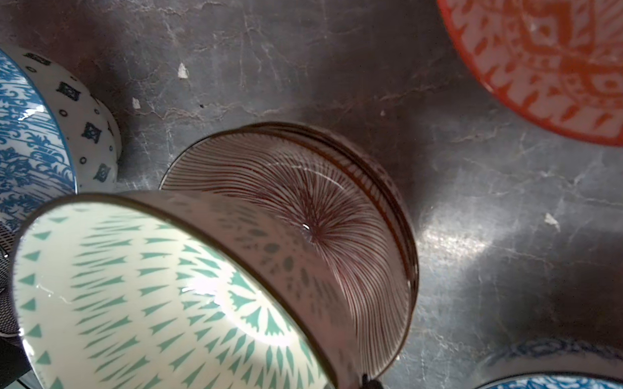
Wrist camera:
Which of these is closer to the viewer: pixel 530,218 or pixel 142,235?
Pixel 142,235.
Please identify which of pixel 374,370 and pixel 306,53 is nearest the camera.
Pixel 374,370.
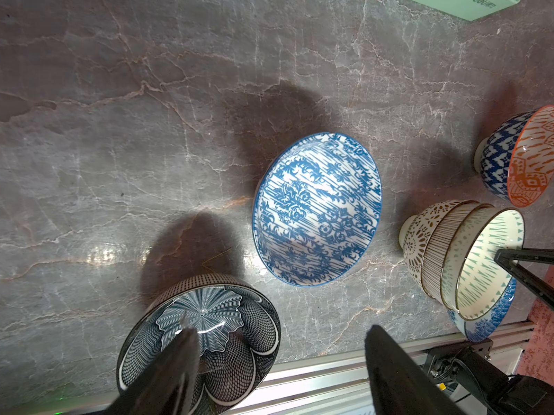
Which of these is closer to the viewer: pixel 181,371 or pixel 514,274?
Pixel 181,371.
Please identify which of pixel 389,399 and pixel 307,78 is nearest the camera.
Pixel 389,399.
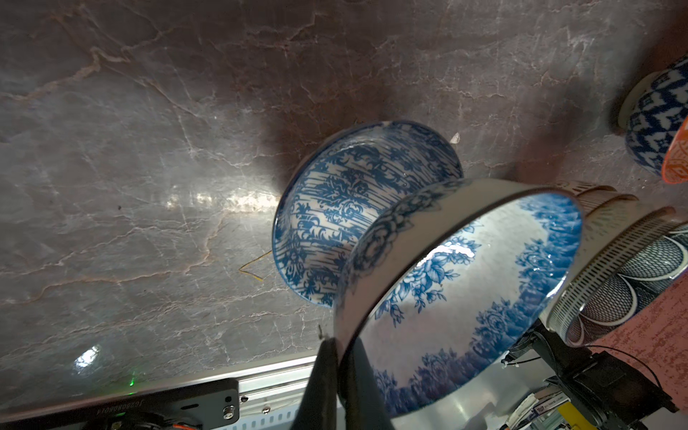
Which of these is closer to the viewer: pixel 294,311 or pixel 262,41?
Pixel 262,41.
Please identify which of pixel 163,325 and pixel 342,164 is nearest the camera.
Pixel 342,164.
